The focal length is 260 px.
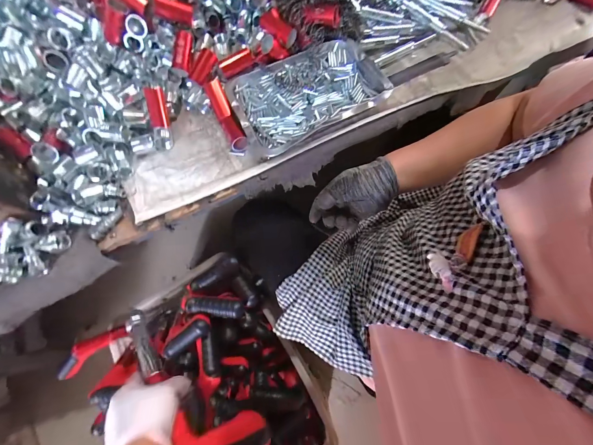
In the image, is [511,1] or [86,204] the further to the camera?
[511,1]

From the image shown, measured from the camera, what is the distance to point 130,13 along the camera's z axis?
0.429 metres

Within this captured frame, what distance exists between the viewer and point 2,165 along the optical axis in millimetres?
376

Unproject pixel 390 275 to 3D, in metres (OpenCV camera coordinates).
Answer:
(0.094, 0.053, 0.260)

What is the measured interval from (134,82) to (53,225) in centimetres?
27.1

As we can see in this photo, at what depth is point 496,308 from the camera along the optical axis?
0.522 feet

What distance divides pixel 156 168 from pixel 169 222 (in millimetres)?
105

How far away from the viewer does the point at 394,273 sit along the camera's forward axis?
25.8 cm

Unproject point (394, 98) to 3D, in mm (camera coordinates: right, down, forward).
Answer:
(176, -222, 466)

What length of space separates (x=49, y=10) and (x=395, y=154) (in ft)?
2.066

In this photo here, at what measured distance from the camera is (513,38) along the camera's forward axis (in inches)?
20.25

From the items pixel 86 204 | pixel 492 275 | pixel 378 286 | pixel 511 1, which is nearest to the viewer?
pixel 492 275

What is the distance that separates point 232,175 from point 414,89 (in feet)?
1.204

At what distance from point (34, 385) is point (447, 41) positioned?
5.135 ft

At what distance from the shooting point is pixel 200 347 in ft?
1.611

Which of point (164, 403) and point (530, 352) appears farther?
point (164, 403)

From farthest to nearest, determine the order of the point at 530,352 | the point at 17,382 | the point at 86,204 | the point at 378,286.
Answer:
the point at 17,382 > the point at 86,204 > the point at 378,286 > the point at 530,352

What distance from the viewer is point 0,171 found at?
372 millimetres

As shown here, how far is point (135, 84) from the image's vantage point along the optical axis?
454mm

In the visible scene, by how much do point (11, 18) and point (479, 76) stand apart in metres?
0.809

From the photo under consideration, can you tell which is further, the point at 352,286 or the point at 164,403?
the point at 352,286

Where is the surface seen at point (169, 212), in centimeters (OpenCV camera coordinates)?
(-19.9, -1.6, 40.6)

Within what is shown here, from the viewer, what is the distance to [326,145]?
0.445m
